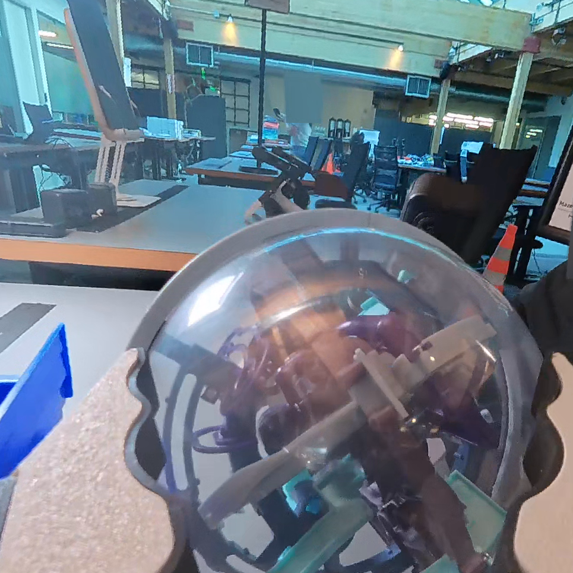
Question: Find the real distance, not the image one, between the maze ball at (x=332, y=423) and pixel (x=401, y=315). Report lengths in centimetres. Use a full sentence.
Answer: Measured in 3D, the distance from the maze ball at (x=332, y=423) to pixel (x=401, y=315) is 3.7 centimetres.

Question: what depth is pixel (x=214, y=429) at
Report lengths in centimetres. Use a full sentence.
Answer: From the lens, pixel (x=214, y=429) is about 13.2 centimetres away.

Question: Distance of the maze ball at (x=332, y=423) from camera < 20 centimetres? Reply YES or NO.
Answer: YES

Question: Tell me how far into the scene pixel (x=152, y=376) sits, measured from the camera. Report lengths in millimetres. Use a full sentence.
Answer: The z-distance from the camera to pixel (x=152, y=376) is 127 millimetres.

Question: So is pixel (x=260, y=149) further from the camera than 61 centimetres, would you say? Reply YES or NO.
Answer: YES

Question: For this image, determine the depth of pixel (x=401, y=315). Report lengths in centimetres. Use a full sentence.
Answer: In camera coordinates, pixel (x=401, y=315) has a depth of 13.5 centimetres.

